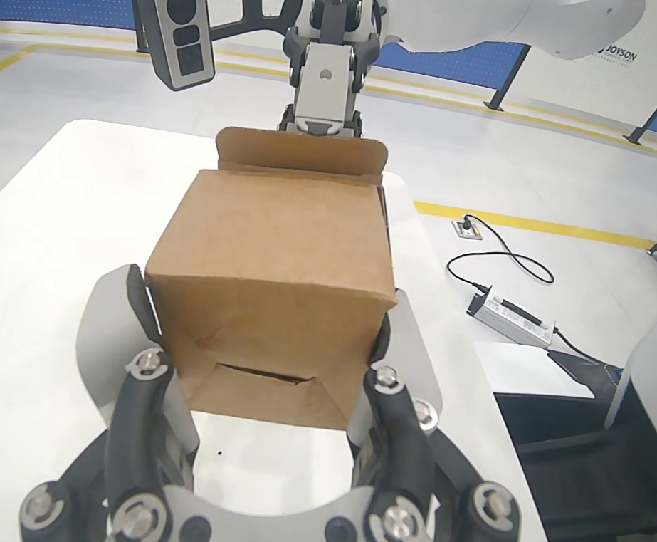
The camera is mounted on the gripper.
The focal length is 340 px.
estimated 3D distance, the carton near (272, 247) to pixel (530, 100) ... 388.3 centimeters.
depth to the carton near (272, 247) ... 10.4 centimeters.
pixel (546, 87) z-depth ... 315.6 centimeters.
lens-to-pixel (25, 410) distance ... 22.4 centimeters.
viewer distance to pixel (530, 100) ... 323.9 centimeters.
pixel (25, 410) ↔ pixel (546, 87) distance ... 395.3 centimeters.
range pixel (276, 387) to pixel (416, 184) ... 195.9 centimeters.
